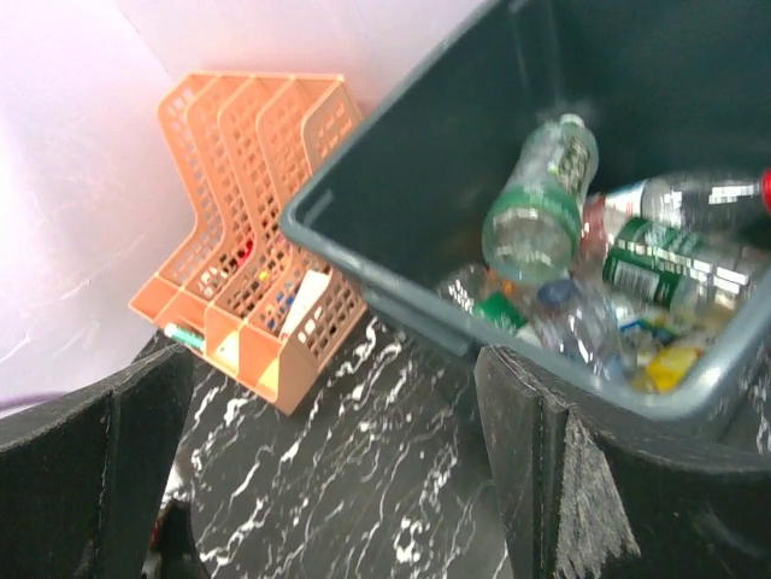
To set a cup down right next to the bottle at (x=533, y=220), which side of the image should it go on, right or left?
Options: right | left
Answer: right
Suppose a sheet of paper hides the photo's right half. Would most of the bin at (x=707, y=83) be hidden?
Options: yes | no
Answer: yes
